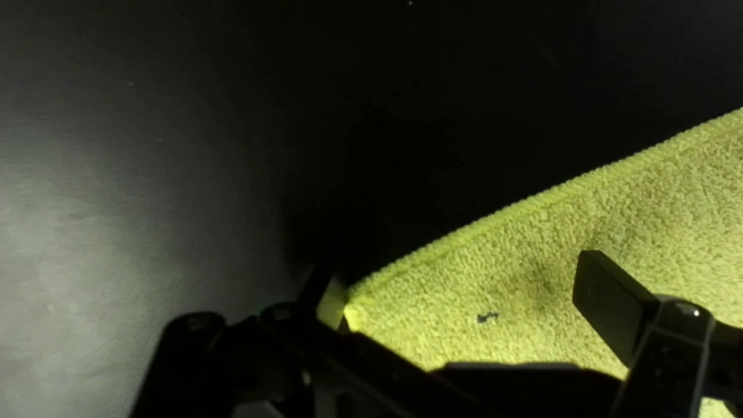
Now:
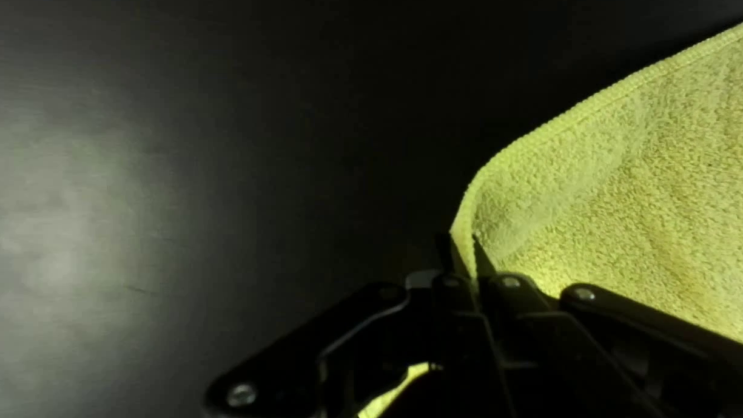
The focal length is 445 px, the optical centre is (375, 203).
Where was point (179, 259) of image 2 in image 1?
out of view
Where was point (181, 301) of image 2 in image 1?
out of view
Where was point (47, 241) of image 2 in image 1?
out of view
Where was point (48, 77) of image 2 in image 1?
out of view
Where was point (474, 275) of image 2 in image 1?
on the gripper
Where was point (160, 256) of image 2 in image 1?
out of view
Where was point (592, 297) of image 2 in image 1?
on the gripper
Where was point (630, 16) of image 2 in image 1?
[649, 87]
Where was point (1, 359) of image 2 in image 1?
out of view
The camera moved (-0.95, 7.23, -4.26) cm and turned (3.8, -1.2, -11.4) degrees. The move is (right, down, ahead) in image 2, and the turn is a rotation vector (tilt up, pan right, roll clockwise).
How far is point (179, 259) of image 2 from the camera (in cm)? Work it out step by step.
In image 1: out of view, so can't triangulate
Depth by eye ≈ 20.6 cm
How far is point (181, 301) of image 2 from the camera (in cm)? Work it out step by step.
In image 1: out of view, so can't triangulate
Depth by eye ≈ 21.0 cm
